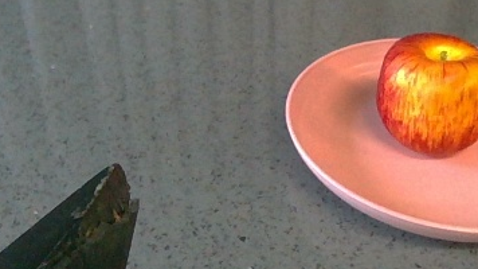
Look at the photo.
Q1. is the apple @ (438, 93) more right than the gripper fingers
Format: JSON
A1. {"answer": true}

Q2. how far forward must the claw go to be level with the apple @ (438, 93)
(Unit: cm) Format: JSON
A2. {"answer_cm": 17.3}

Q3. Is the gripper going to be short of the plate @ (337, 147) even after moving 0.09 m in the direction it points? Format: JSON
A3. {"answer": true}

